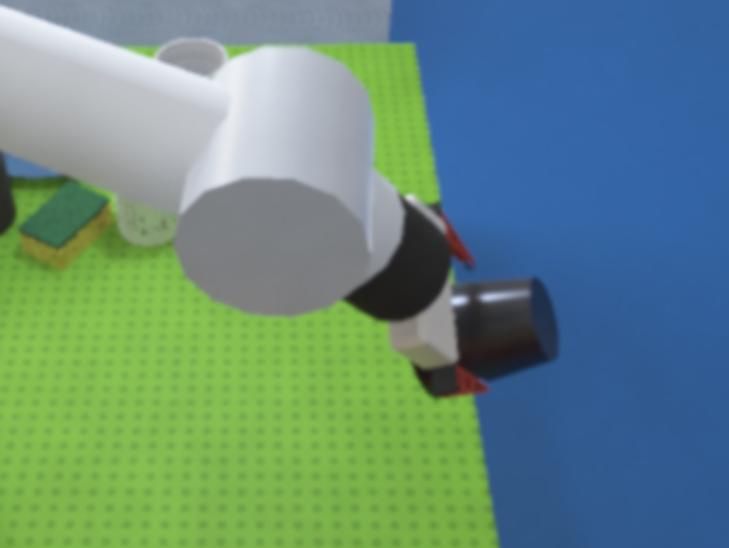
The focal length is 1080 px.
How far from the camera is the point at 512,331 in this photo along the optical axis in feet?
2.400

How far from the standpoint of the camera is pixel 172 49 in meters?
1.196

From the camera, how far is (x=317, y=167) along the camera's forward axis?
0.485 meters

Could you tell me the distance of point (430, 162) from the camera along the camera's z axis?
3.969 ft

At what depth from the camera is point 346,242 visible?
499mm

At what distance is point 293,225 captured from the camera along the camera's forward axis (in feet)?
1.613

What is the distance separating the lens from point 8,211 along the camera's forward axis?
42.90 inches

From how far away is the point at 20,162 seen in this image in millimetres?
1160

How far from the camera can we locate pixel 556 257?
6.551ft
